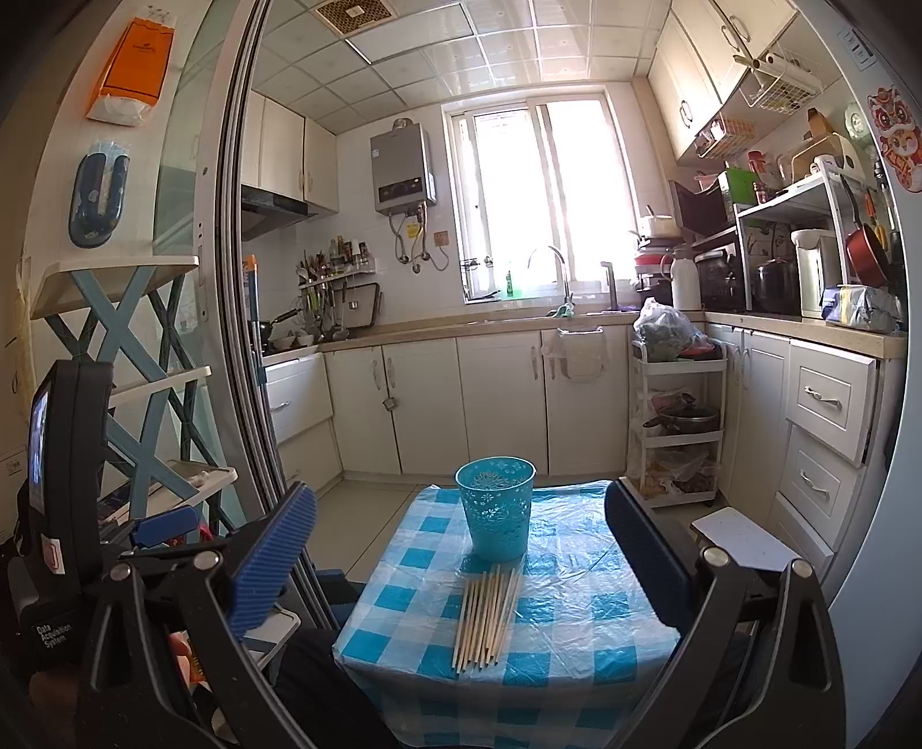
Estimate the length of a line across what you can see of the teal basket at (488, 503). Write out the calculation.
Physical span: about 10.9 cm
Opposite edges: (464, 509), (530, 509)
Apparent span = 530 - 464 = 66 px
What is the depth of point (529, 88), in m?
1.63
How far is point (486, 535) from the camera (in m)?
0.56
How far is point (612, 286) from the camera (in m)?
1.70
